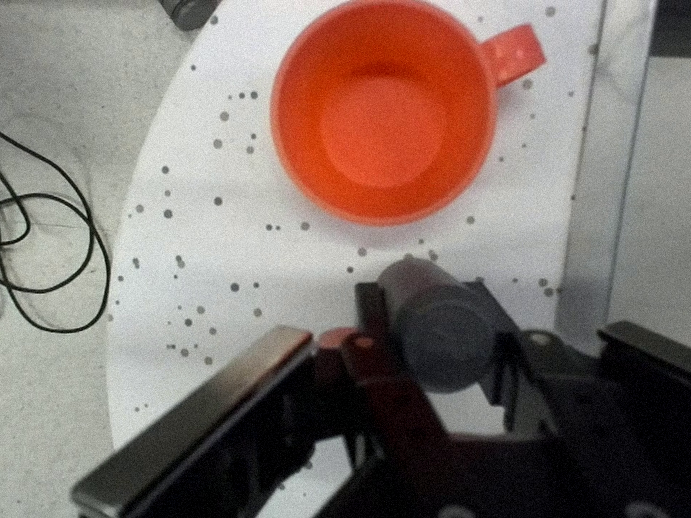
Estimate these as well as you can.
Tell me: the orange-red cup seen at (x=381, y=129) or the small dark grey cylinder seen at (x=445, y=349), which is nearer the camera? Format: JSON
{"value": "small dark grey cylinder"}
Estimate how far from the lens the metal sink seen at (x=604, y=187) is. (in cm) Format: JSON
{"value_cm": 16.9}
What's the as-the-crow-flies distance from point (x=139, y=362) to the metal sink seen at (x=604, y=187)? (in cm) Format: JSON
{"value_cm": 17.5}
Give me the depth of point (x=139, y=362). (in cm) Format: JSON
{"value_cm": 20.0}
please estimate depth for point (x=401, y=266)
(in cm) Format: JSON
{"value_cm": 16.9}
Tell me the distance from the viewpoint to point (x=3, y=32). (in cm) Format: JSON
{"value_cm": 76.8}
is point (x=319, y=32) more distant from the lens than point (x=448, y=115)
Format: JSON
{"value": false}
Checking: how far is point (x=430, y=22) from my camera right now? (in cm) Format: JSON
{"value_cm": 13.5}
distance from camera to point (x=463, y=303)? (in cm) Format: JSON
{"value_cm": 13.3}
